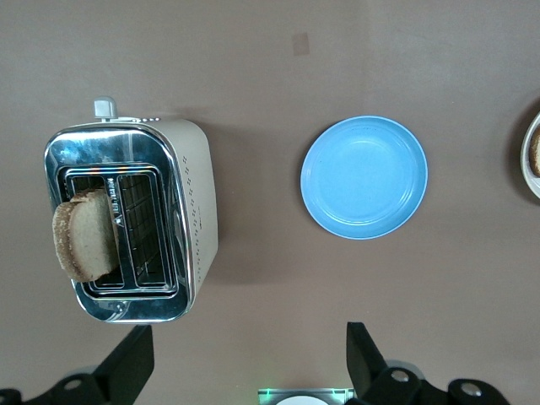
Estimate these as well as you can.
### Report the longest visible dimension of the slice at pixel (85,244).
Maybe 9.8 cm.

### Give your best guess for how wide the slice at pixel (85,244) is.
6.8 cm or so.

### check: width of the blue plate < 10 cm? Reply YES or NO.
NO

